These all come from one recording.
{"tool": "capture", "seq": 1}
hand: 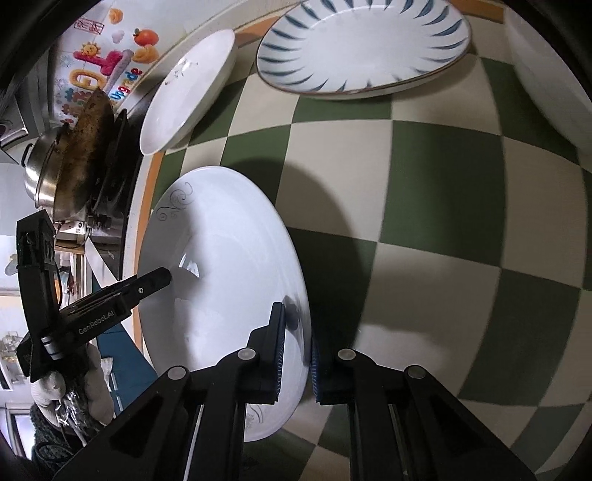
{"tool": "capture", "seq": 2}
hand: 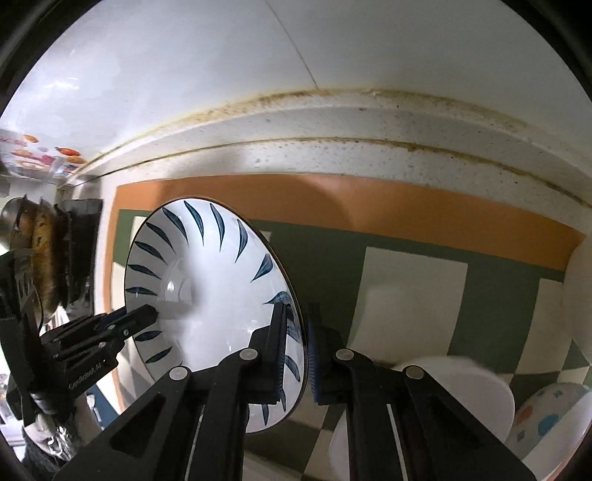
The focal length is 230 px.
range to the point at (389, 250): 14 cm
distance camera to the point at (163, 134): 19 cm
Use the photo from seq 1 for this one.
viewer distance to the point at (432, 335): 10 cm
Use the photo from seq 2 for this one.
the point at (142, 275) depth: 17 cm
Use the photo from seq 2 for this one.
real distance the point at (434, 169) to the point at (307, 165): 9 cm
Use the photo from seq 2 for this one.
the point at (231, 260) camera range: 15 cm
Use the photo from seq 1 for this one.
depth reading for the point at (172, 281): 19 cm
